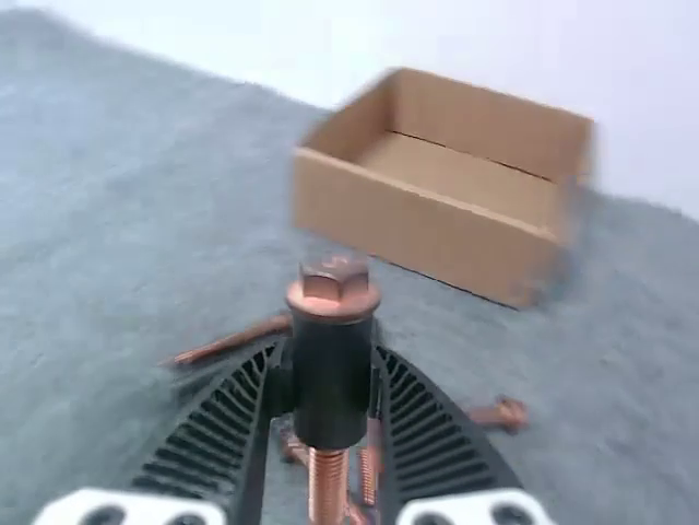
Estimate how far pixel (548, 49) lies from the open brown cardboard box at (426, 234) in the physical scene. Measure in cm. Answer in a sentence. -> The direct distance between the open brown cardboard box at (426, 234) and pixel (548, 49) works out to 22.8 cm.
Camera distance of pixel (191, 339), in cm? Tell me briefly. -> Looking through the camera, pixel (191, 339) is about 29.9 cm away.
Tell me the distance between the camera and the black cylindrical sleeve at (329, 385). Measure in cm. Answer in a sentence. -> The black cylindrical sleeve at (329, 385) sits 11.8 cm from the camera.
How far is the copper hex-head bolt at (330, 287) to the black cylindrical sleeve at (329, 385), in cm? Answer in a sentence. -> The straight-line distance between the copper hex-head bolt at (330, 287) and the black cylindrical sleeve at (329, 385) is 2.5 cm.
